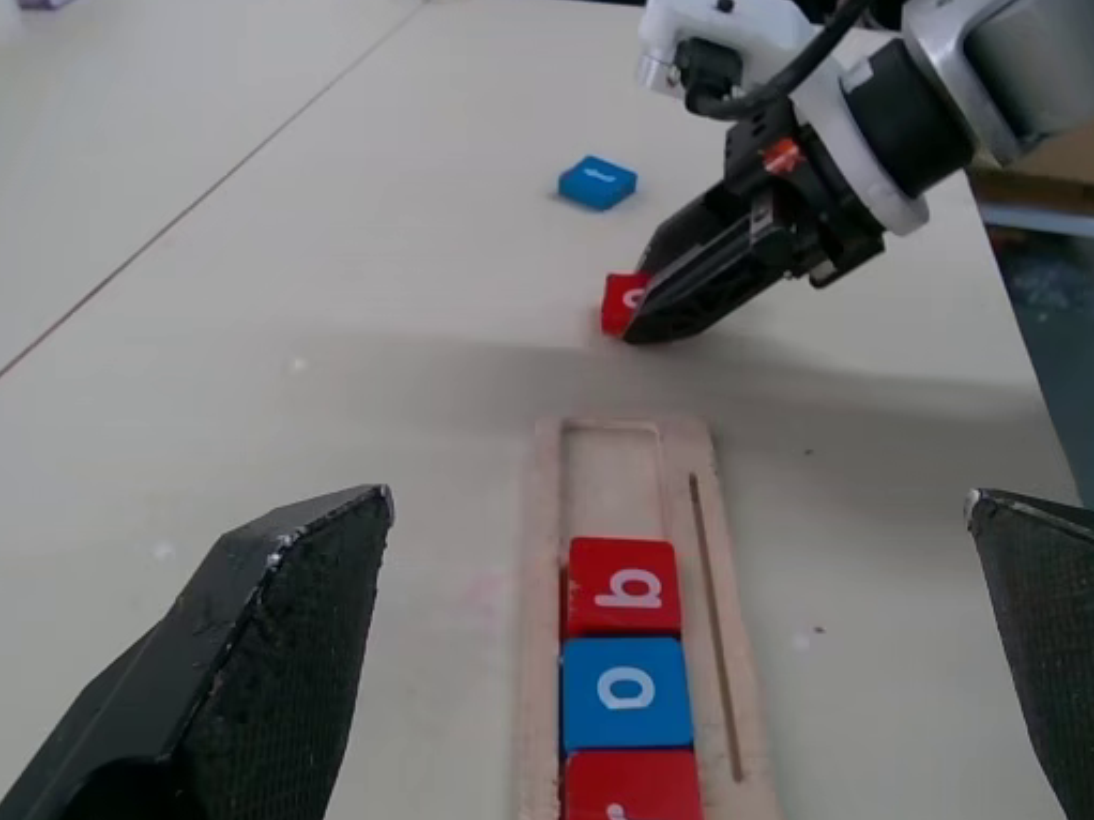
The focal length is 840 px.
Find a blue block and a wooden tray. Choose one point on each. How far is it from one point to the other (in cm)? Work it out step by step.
Blue block: at (626, 694), depth ≈ 20.6 cm
Wooden tray: at (619, 480), depth ≈ 26.9 cm
Gap in the image plane ≈ 5.1 cm
Depth gap = 26.9 - 20.6 = 6.3 cm
Distance = √(gap in the image plane² + depth gap²) = √(5.1² + 6.3²) = 8.1 cm
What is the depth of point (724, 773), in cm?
19.7
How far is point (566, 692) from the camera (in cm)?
20.6
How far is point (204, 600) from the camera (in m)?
0.07
